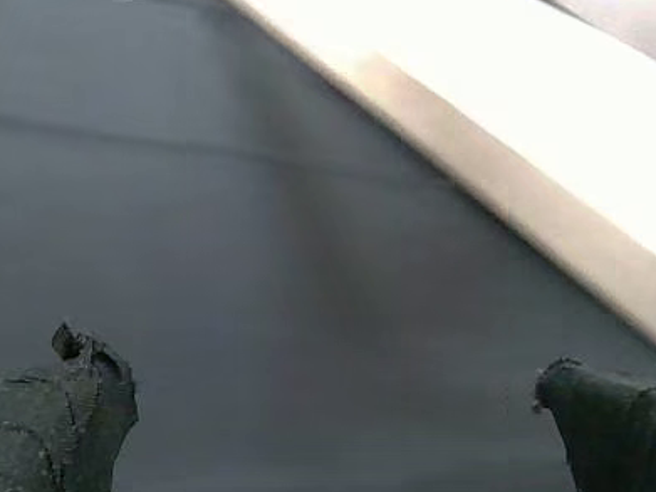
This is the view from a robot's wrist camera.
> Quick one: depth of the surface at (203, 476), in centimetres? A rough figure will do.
Estimated at 18 cm.
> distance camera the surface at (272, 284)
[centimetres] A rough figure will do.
It's roughly 26 cm from the lens.
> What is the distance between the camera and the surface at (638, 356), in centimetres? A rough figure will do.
30 cm.
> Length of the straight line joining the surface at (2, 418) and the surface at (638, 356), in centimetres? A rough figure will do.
Looks like 28 cm.
